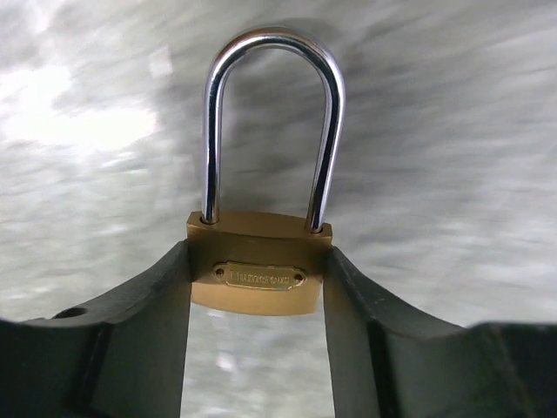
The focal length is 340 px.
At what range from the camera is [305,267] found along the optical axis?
13.8cm

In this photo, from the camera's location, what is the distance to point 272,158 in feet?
0.48

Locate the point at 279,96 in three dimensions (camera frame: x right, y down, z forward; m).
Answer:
(0.001, -0.044, 0.131)

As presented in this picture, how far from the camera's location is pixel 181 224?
0.16 meters

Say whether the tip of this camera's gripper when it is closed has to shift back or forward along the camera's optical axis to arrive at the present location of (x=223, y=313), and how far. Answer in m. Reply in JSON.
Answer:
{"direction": "forward", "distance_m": 0.052}

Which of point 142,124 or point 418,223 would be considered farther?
point 418,223

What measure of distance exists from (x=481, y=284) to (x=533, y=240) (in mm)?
40

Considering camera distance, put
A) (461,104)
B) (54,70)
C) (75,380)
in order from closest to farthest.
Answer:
(75,380) → (54,70) → (461,104)

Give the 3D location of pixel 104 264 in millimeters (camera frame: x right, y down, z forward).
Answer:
(-86, 26, 168)

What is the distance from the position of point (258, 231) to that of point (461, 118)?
10.0 cm

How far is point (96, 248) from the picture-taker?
0.532 feet

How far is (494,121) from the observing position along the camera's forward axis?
14.9cm

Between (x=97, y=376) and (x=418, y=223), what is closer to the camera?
(x=97, y=376)

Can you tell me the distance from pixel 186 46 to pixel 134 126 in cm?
3.7

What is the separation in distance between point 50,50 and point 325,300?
132 mm

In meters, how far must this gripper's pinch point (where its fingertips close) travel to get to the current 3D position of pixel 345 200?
0.05

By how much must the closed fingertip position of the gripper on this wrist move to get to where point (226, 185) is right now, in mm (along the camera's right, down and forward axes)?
(-17, -29, 2)

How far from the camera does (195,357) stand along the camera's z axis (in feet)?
0.74

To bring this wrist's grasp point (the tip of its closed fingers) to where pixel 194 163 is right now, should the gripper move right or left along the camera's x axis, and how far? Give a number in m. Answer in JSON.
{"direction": "left", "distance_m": 0.029}

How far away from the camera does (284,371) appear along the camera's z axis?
249 millimetres

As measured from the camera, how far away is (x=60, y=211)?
0.15m

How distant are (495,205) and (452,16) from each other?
103 mm

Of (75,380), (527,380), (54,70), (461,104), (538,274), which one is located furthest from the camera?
(538,274)

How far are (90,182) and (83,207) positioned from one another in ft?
0.05

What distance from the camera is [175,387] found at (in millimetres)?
105

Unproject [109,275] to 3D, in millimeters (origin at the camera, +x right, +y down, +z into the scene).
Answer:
(-86, 33, 173)
